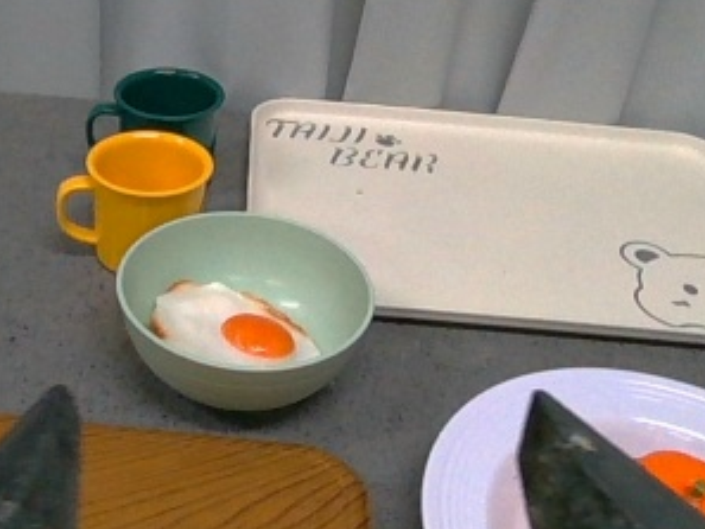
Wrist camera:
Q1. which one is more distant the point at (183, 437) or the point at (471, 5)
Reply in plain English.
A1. Between the point at (183, 437) and the point at (471, 5), the more distant from the lens is the point at (471, 5).

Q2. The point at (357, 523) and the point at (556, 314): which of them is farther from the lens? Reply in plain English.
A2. Of the pair the point at (357, 523) and the point at (556, 314), the one farther out is the point at (556, 314).

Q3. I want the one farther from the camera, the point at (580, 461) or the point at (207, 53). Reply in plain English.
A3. As for the point at (580, 461) and the point at (207, 53), the farther away is the point at (207, 53).

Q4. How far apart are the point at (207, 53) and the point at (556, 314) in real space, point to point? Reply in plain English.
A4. The point at (207, 53) and the point at (556, 314) are 34.7cm apart.

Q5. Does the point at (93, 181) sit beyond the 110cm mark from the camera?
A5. No

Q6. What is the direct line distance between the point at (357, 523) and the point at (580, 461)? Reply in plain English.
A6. Straight-line distance, the point at (357, 523) to the point at (580, 461): 35.3cm.

